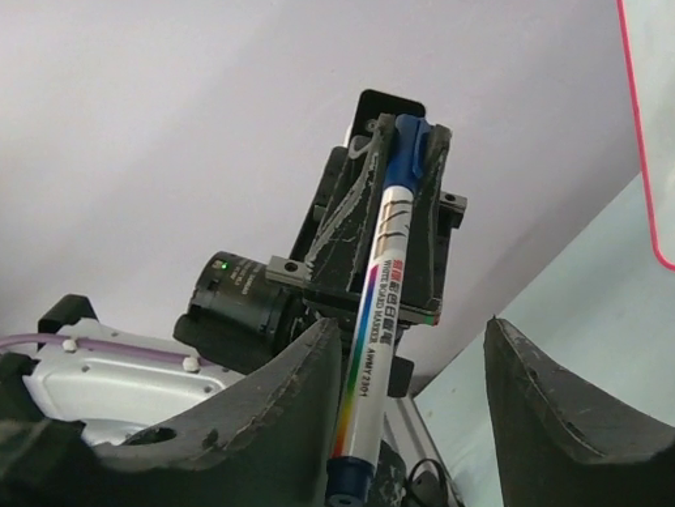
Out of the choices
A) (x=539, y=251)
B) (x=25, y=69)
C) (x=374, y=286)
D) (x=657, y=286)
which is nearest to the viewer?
(x=374, y=286)

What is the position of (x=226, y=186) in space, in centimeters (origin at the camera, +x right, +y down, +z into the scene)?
(-13.1, -8.1, 70.4)

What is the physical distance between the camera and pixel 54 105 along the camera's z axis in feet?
2.182

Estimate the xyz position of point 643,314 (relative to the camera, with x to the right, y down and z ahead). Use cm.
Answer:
(29.4, 5.8, 50.4)

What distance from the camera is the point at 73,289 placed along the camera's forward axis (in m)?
0.718

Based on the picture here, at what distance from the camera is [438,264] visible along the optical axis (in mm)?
256

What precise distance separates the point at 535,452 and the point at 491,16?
0.706 metres

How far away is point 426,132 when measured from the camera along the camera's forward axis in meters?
0.189

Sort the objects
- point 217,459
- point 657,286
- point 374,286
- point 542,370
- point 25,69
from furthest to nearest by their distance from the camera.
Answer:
point 25,69 > point 657,286 > point 374,286 > point 542,370 > point 217,459

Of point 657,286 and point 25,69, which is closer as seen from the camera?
point 657,286

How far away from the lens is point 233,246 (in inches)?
28.44

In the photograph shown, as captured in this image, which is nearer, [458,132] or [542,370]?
[542,370]

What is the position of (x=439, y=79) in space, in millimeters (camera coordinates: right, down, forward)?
(128, -218, 696)

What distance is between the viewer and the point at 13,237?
0.697 m

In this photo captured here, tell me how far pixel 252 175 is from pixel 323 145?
0.305 feet

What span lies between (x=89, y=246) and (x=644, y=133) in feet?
2.051

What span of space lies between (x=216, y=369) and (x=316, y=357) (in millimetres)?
299

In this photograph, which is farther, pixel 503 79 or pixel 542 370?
pixel 503 79

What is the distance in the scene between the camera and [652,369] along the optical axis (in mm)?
453

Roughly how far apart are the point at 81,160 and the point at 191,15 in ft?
0.674

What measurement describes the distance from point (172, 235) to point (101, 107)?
161 mm

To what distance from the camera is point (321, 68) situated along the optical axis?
681 millimetres

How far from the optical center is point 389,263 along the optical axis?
5.97 inches
